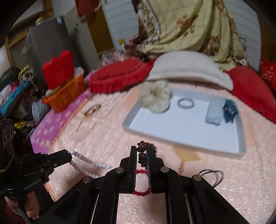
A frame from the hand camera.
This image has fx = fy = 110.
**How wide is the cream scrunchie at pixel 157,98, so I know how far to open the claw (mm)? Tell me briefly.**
Around 96 millimeters, I'd say.

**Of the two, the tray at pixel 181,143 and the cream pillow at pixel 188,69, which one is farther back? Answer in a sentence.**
That would be the cream pillow.

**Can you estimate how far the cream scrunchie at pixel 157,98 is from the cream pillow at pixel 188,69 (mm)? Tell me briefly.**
Looks like 207 millimeters.

